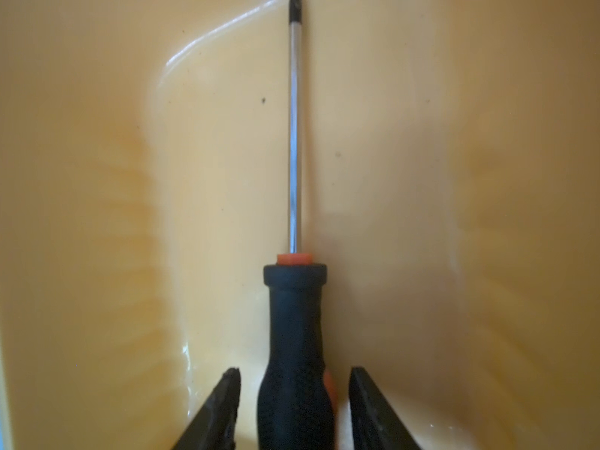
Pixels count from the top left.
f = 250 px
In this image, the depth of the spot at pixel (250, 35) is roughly 4.7in.
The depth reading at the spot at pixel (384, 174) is 4.0in.
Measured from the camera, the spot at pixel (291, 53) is 4.3in away.
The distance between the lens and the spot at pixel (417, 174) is 3.9in.
